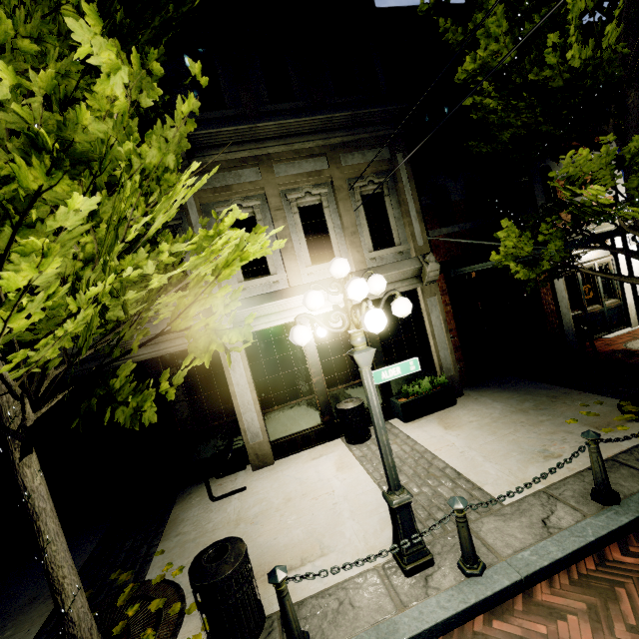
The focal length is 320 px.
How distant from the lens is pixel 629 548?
11.3ft

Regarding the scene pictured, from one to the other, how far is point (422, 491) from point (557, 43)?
6.42 meters

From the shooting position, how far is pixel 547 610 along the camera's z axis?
307 centimetres

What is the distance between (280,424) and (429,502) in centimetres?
369

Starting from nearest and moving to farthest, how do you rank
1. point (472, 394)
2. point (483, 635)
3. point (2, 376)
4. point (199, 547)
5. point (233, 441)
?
point (2, 376) → point (483, 635) → point (199, 547) → point (233, 441) → point (472, 394)

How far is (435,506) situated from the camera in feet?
15.1

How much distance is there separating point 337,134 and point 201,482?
28.0 feet

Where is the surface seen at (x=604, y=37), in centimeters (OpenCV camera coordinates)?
(313, -310, 351)

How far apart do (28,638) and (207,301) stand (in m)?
5.36

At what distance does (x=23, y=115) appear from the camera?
181 cm

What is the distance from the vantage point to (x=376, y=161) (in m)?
7.70

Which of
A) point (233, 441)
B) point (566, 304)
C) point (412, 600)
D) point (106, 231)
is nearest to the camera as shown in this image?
point (106, 231)

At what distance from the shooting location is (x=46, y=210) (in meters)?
2.21

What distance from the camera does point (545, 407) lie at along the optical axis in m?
6.56

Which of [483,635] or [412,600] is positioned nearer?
[483,635]

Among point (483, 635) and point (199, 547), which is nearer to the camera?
point (483, 635)

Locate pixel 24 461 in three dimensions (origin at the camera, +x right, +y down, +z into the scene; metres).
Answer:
(-3.12, 1.50, 3.38)

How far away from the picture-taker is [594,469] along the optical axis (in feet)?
13.0

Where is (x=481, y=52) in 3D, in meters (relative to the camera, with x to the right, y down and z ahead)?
(2.31, -3.81, 4.56)

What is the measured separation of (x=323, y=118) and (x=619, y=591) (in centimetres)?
870

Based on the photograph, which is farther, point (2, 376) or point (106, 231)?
point (106, 231)

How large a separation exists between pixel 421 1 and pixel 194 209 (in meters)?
5.32

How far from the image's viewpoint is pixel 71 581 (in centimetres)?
353
